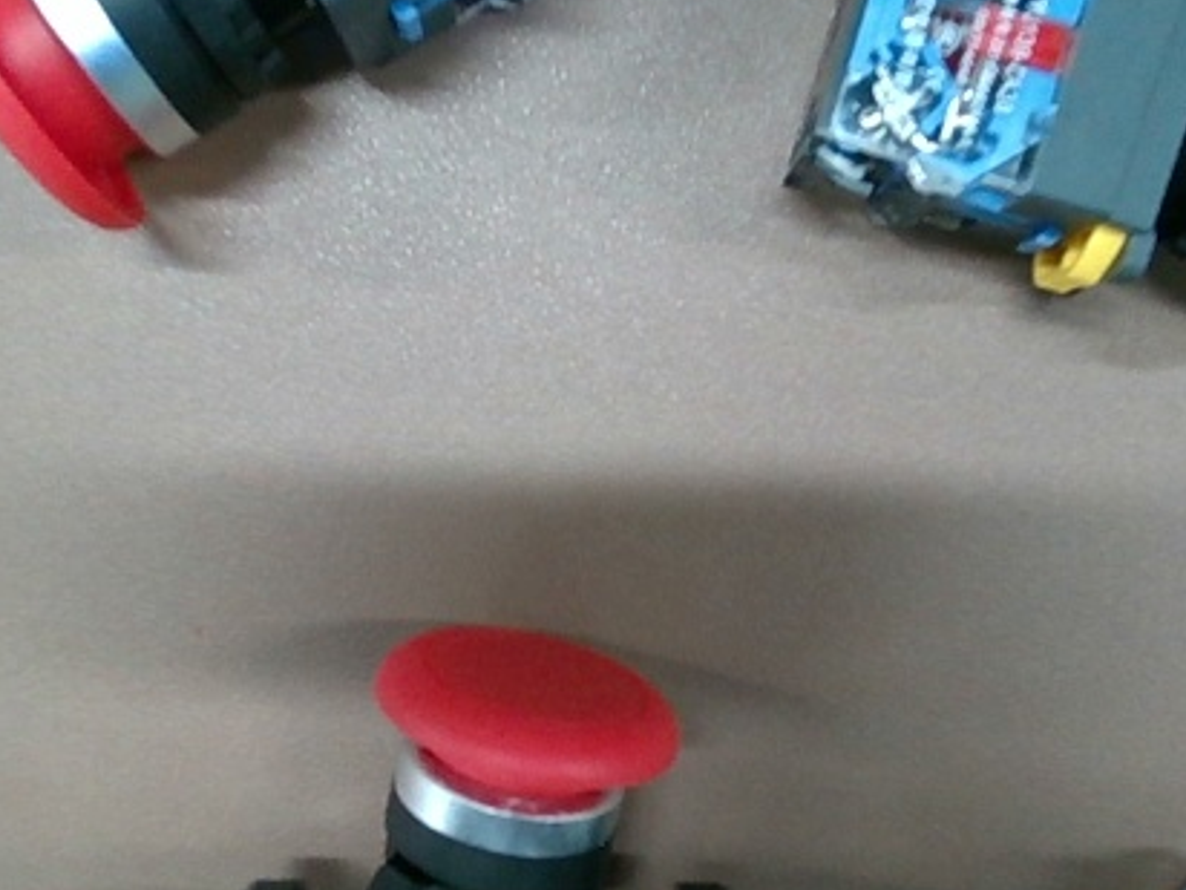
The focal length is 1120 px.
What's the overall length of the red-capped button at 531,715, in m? I'd guess 0.035 m.
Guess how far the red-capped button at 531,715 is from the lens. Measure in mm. Close to 124 mm.
